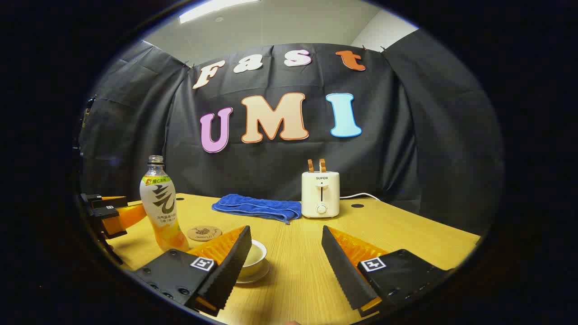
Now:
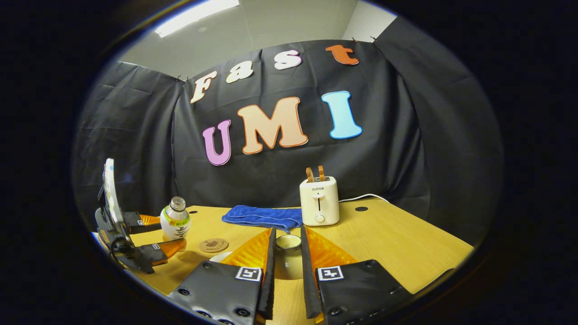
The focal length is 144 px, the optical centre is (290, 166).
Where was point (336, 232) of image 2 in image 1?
[337, 224]
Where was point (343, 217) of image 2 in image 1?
[342, 211]
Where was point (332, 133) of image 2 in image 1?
[333, 131]
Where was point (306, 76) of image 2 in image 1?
[313, 75]
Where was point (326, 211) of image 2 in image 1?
[328, 202]
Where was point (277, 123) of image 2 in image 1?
[280, 115]
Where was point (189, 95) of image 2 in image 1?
[192, 81]
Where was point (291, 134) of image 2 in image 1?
[293, 127]
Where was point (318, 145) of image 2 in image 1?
[318, 141]
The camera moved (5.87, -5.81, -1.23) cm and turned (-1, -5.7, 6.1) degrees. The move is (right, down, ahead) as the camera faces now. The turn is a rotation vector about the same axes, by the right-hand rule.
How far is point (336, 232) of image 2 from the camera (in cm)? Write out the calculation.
In image 1: (337, 224)
Lens distortion: too large to triangulate
Estimated depth ~ 38.6 cm
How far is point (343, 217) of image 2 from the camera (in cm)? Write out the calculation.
In image 1: (342, 211)
Lens distortion: too large to triangulate
Estimated depth ~ 49.6 cm
